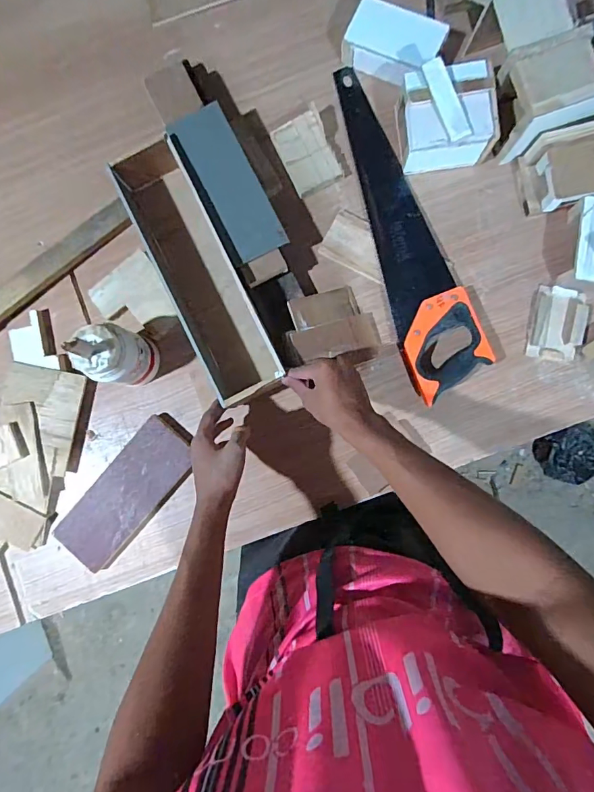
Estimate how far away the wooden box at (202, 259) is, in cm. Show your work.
Edge pixels: (136, 152), (257, 396)
Physical size ≈ 39.8 cm
Size in the image = √((257 − 136)² + (396 − 152)²) = 272 px
Focal length ≈ 430 px
Distance = focal length × physical size / size in the image = 430 × 39.8 / 272 = 62.9 cm
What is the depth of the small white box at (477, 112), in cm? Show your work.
Edge pixels: (439, 57), (439, 171)
Physical size ≈ 16.3 cm
Size in the image = 171 − 57 = 114 px
Distance = focal length × physical size / size in the image = 430 × 16.3 / 114 = 61.5 cm
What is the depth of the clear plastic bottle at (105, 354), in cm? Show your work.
Edge pixels: (65, 341), (154, 379)
Physical size ≈ 13.4 cm
Size in the image = √((154 − 65)² + (379 − 341)²) = 97 px
Distance = focal length × physical size / size in the image = 430 × 13.4 / 97 = 59.4 cm
